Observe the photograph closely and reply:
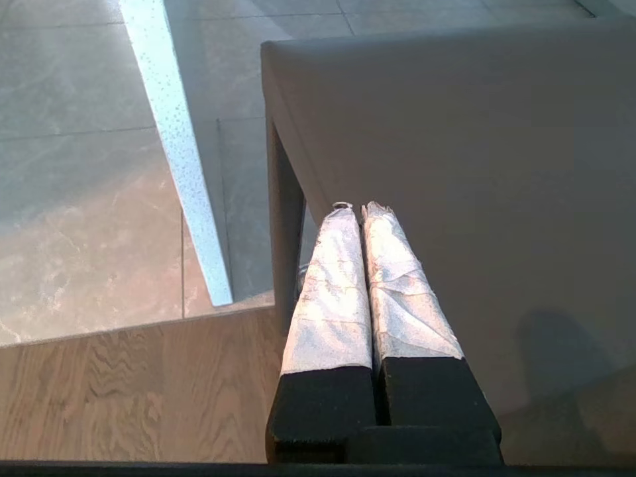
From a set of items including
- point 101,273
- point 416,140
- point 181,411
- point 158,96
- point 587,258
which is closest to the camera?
point 587,258

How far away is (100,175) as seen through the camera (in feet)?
3.666

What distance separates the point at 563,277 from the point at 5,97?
1.568 meters

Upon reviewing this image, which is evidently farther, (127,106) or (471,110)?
(127,106)

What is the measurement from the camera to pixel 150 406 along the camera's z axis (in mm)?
771

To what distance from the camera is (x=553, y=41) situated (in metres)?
0.452

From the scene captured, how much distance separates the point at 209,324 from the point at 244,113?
707 mm

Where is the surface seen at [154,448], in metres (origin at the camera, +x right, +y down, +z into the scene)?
(-0.281, 0.360, 0.730)

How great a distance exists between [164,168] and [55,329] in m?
0.485

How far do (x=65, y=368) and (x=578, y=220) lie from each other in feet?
2.853

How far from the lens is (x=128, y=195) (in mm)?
1080

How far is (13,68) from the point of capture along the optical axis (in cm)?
138.5

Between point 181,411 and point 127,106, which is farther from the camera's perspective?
point 127,106

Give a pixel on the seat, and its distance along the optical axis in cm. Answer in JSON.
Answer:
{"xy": [491, 166], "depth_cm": 31.5}

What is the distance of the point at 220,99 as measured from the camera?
135.5 cm

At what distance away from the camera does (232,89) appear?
1.388m

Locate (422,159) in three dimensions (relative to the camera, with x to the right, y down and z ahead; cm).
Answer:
(7.8, -5.9, 32.0)

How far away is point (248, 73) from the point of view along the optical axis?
1.444 meters
